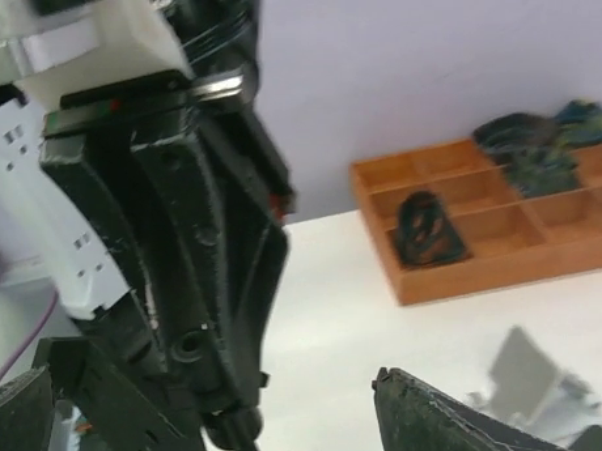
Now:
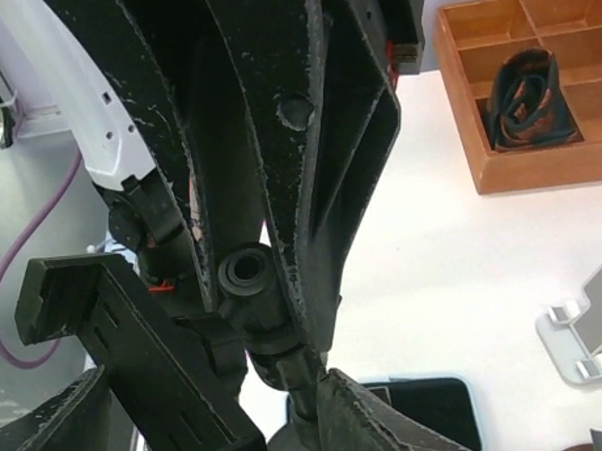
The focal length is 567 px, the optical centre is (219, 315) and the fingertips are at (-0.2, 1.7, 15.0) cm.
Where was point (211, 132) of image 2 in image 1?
[158, 254]
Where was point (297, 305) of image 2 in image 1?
[228, 367]
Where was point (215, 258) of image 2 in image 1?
[168, 341]
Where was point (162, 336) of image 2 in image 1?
[132, 380]
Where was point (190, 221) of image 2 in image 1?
[149, 316]
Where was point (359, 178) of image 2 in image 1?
[259, 279]
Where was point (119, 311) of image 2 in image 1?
[102, 371]
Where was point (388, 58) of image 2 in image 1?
[274, 203]
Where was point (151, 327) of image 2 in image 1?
[124, 376]
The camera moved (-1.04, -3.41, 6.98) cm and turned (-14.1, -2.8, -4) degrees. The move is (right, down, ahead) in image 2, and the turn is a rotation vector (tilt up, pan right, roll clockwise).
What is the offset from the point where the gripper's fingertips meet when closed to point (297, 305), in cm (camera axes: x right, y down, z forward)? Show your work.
Match in image 1: (228, 367)
Lens distortion: small
Corrected for the turn = (228, 367) rotated by (14.1, 2.8, 4) degrees = (257, 228)
Disparity in y = 228 - 305 = -77 px
Pixels from centre = 228 - 315 = -87 px
Depth = (focal length · move down - pixels from centre · move ahead) / disparity = (567 · (-3.41) - (-87) · 6.98) / (-77) = (-1933.47 - (-607.26)) / (-77) = -1326.21 / (-77) = 17.2 cm
Right of the camera = (x - centre x) · depth / focal length = (297 - 219) · 17.2 / 567 = 2.4 cm
Down from the camera = (y - centre y) · depth / focal length = (305 - 315) · 17.2 / 567 = -0.3 cm
Offset = (right, down, depth) - fingertips = (2.4, -0.3, 17.2) - (-0.2, 1.7, 15.0) = (2.6, -2.0, 2.2) cm
Would the fingertips close on that exact spot? no
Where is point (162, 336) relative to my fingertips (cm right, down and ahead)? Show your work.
Match in image 1: (132, 380)
Lens distortion: small
Corrected for the turn = (132, 380) rotated by (14.1, 2.8, 4) degrees = (161, 235)
Disparity in y = 235 - 336 = -101 px
Pixels from centre = 235 - 315 = -80 px
Depth = (focal length · move down - pixels from centre · move ahead) / disparity = (567 · (-3.41) - (-80) · 6.98) / (-101) = (-1933.47 - (-558.4)) / (-101) = -1375.07 / (-101) = 13.6 cm
Right of the camera = (x - centre x) · depth / focal length = (162 - 219) · 13.6 / 567 = -1.4 cm
Down from the camera = (y - centre y) · depth / focal length = (336 - 315) · 13.6 / 567 = 0.5 cm
Offset = (right, down, depth) - fingertips = (-1.4, 0.5, 13.6) - (-0.2, 1.7, 15.0) = (-1.2, -1.2, -1.4) cm
Would the fingertips close on that exact spot? maybe
